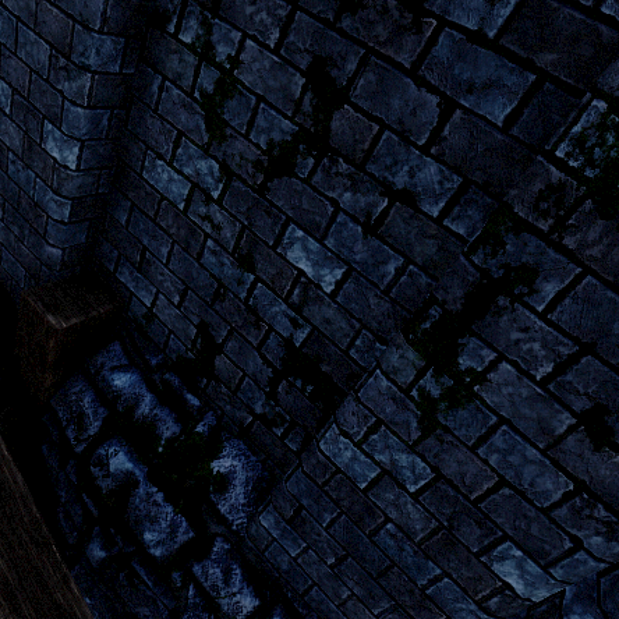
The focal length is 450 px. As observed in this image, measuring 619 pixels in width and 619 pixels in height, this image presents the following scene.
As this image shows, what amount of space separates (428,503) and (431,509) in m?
0.03

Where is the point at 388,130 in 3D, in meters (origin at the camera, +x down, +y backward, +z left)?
(-0.70, -1.67, -0.30)

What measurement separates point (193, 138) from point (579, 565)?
2.35m

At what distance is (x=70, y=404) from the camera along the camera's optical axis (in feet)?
9.80

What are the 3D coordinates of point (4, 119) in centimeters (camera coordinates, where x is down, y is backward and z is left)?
(-112, -249, 179)

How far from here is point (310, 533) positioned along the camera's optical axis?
229 cm

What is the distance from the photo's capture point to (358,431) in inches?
74.7

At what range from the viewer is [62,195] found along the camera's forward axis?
247 centimetres

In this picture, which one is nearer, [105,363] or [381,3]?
[381,3]

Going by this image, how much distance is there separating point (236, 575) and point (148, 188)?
2.22m

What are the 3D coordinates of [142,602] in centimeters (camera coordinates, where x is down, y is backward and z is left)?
(181, -292, 104)

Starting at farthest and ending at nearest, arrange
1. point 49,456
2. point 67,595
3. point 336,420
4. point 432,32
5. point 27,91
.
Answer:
point 49,456 > point 67,595 > point 27,91 > point 336,420 > point 432,32

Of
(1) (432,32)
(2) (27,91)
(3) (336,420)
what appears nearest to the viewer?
(1) (432,32)

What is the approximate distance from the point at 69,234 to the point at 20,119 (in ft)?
2.27

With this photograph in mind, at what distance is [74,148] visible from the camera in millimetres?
2295

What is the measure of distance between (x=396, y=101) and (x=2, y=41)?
219cm

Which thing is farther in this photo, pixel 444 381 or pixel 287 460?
pixel 287 460

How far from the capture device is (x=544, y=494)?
156 centimetres

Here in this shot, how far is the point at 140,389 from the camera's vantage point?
9.33ft

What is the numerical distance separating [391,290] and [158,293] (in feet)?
5.04

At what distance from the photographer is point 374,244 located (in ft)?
6.16

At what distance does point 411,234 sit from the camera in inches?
70.0

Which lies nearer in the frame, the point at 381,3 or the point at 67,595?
the point at 381,3
